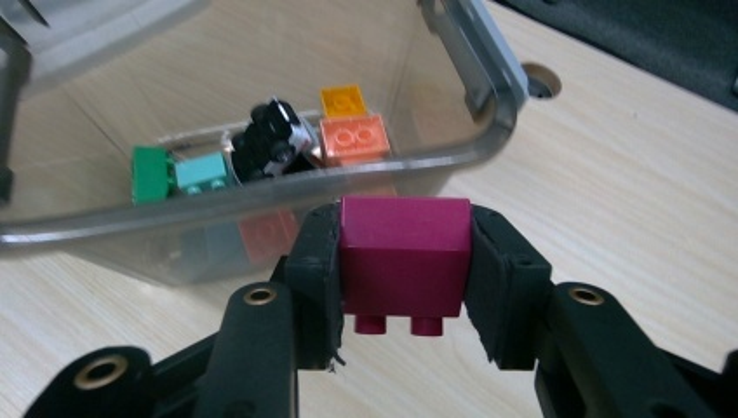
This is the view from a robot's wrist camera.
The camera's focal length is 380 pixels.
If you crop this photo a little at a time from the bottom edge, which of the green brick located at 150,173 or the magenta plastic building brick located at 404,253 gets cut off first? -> The magenta plastic building brick
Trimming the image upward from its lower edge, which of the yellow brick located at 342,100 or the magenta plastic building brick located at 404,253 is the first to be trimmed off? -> The magenta plastic building brick
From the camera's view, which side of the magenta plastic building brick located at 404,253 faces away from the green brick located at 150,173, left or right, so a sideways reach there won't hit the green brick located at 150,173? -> Right
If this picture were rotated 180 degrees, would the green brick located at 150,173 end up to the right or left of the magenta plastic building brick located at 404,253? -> Right
